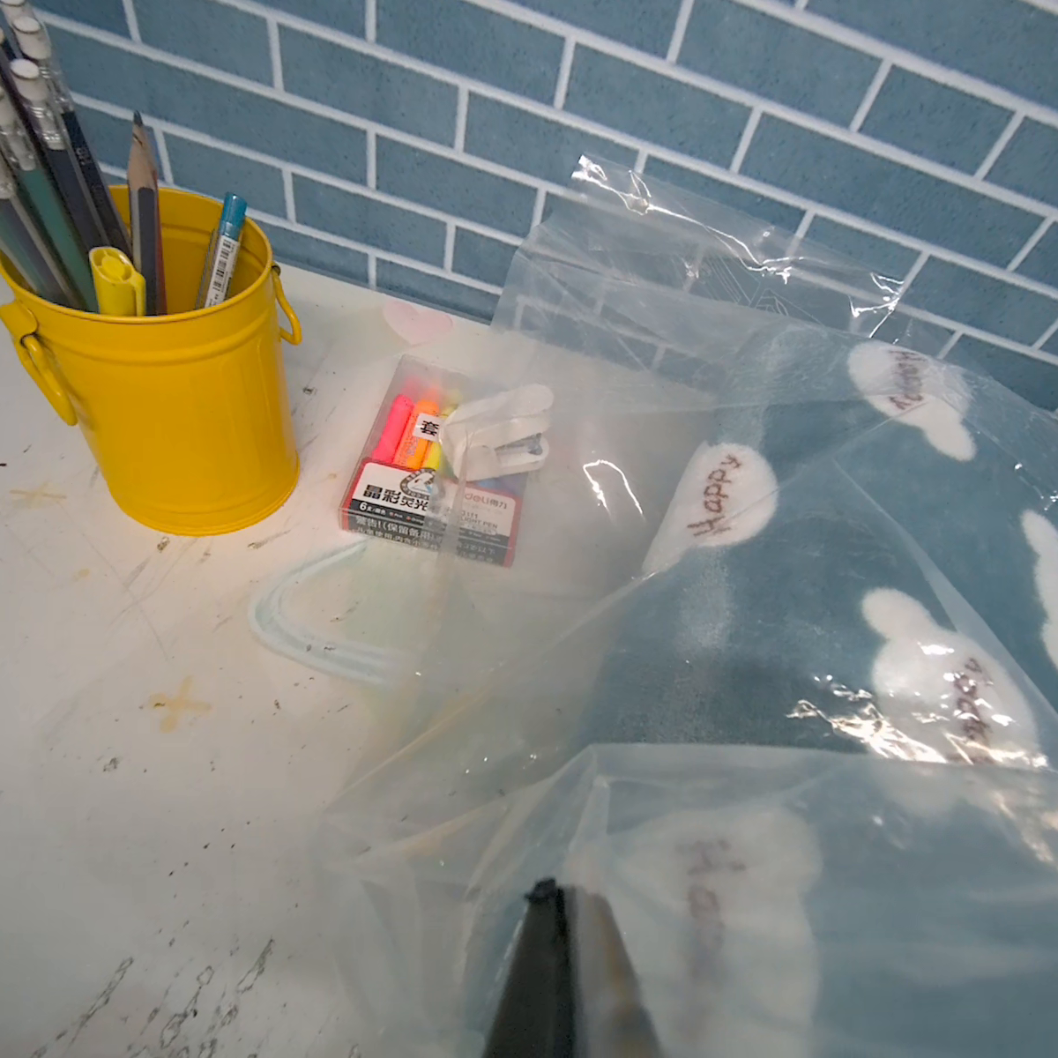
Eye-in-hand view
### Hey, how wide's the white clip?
Around 6.6 cm, I'd say.

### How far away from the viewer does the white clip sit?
35.7 cm.

